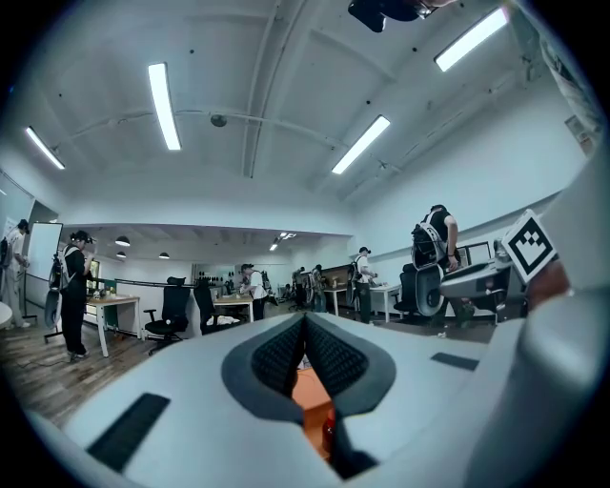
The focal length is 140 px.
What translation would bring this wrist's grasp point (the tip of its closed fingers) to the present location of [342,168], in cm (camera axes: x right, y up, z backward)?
(65.8, 135.6, -218.0)

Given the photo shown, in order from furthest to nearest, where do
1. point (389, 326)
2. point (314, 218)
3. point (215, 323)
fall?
point (314, 218), point (215, 323), point (389, 326)

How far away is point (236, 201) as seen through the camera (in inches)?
110.74

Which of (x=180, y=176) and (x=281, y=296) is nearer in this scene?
(x=180, y=176)

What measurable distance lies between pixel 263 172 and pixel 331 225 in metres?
2.063

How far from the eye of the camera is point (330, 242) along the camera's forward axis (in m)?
5.462

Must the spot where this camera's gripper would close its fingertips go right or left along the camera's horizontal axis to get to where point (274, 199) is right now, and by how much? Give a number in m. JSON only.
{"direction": "left", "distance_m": 0.694}

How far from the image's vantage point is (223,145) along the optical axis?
2257 mm

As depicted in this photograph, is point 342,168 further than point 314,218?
No

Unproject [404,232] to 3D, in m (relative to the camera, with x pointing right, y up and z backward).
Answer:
(2.134, 0.238, -2.702)

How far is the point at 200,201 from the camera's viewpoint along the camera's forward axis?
8.199 feet

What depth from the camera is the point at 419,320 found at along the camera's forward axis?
6.799ft

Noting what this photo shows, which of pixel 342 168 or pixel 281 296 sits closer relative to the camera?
pixel 342 168

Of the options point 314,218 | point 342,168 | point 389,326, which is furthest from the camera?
point 314,218

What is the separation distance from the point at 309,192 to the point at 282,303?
179.84 inches

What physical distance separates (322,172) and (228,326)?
3.594 metres

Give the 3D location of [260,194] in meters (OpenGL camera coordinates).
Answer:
(-0.973, 1.084, -3.064)

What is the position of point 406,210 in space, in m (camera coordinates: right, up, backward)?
(2.178, 0.707, -2.659)

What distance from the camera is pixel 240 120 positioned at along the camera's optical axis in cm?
183.8

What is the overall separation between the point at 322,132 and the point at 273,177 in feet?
5.191

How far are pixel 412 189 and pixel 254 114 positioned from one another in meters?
3.253

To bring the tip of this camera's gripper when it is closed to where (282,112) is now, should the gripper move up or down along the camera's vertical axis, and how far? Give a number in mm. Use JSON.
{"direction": "up", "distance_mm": 2106}

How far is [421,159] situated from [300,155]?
256.3cm

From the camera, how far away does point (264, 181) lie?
317.2 cm

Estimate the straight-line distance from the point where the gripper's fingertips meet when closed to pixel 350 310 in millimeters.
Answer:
4727

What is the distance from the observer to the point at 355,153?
6.470 ft

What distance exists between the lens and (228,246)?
4954 mm
